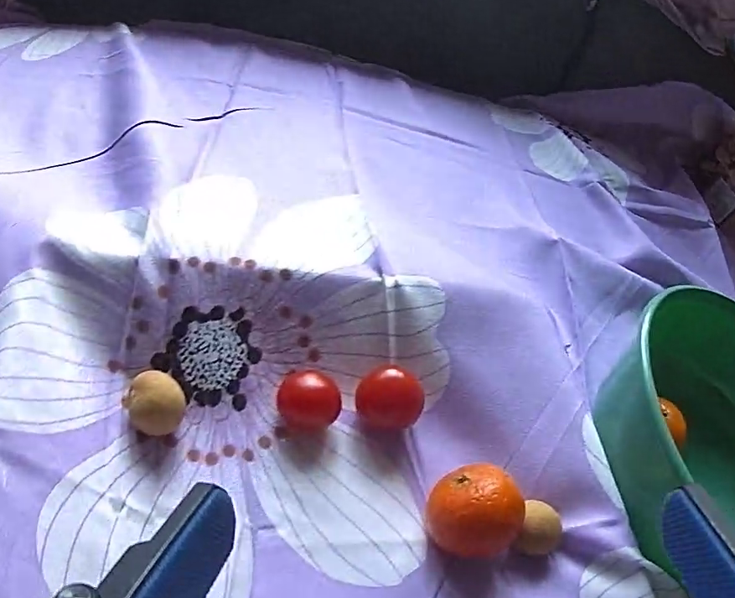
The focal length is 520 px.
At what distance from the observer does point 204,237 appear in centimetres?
25.5

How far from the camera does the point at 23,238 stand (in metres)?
0.217

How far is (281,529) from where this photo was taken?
0.653 ft

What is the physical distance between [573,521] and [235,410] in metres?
0.167

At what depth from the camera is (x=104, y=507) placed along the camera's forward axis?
0.577ft

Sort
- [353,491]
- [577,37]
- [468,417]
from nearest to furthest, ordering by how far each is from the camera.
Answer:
[353,491] < [468,417] < [577,37]

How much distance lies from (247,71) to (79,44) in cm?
17.8

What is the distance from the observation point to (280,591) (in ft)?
0.589

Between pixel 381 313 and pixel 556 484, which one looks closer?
pixel 556 484

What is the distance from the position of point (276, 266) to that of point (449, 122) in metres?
0.292

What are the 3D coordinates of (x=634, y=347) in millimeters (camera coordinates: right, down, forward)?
(138, 24, 240)

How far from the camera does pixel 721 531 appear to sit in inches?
2.87

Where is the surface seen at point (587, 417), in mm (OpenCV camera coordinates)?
(113, 60, 242)

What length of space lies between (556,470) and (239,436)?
0.501ft

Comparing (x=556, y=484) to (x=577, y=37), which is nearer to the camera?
(x=556, y=484)

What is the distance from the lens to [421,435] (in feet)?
0.814

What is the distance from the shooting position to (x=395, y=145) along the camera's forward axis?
0.411m

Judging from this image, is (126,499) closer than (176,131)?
Yes

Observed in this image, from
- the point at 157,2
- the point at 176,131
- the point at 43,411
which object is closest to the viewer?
the point at 43,411

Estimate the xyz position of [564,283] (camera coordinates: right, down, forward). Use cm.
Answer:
(13.8, -1.3, 34.5)

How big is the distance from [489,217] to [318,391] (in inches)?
8.68

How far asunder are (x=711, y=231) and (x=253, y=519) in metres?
0.530

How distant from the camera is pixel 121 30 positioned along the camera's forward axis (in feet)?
1.327
